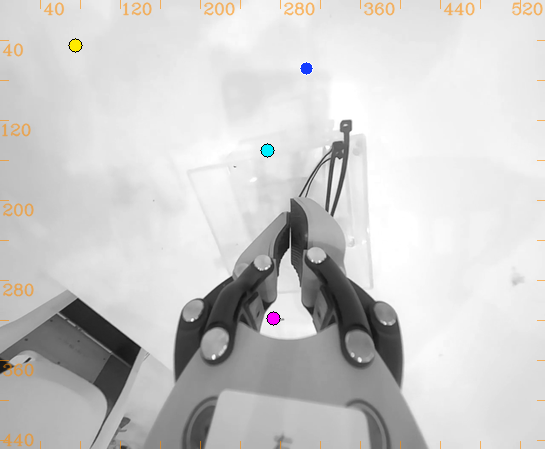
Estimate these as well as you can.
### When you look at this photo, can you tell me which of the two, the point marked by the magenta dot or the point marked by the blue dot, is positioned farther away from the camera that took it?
The point marked by the magenta dot

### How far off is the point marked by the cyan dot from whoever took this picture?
5.2 in

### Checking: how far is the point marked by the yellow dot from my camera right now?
4.8 in

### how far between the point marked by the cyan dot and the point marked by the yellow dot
5.5 in

